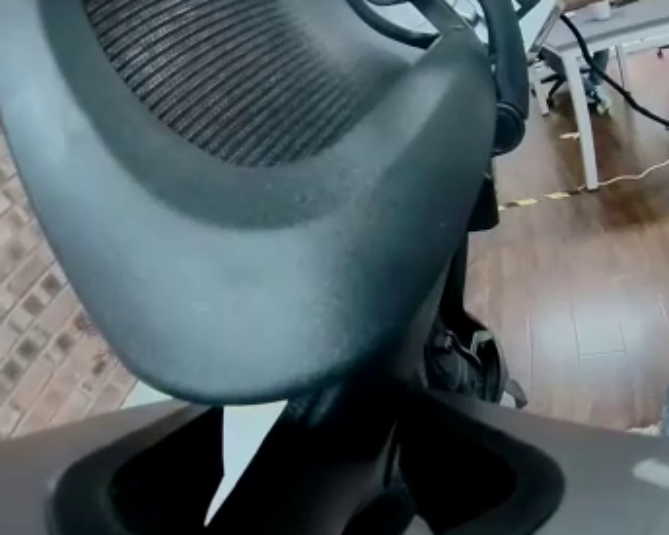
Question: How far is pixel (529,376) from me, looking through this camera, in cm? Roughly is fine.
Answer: 92 cm

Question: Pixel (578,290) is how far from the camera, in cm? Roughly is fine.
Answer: 100 cm

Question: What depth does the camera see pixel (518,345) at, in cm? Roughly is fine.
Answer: 102 cm

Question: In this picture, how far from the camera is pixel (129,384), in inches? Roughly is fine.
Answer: 28 in

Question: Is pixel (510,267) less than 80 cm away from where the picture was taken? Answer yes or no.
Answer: no

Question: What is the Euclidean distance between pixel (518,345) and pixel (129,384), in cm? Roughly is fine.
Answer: 133 cm

